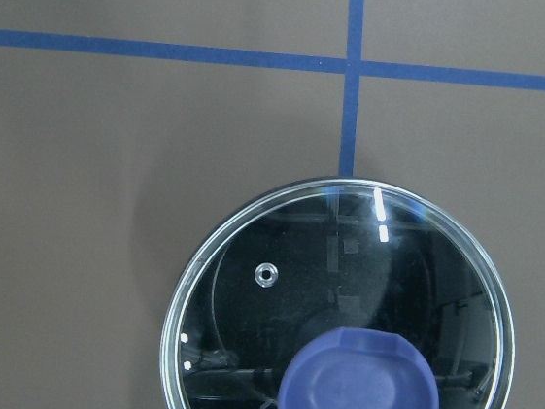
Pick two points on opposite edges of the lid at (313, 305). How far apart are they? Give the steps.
Actual size ≈ 16.8 cm
Edge pixels: (171, 305), (507, 305)
Size in pixels = 507 - 171 = 336 px
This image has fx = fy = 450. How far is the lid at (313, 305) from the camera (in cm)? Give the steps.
Distance from the camera = focal length · actual size / size in pixels = 450 · 16.8 / 336 = 22.5 cm
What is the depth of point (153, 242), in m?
0.30
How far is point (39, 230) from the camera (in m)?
0.29
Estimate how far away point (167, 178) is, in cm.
29.7
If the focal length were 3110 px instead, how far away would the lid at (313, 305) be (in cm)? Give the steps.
Distance from the camera = focal length · actual size / size in pixels = 3110 · 16.8 / 336 = 155.5 cm
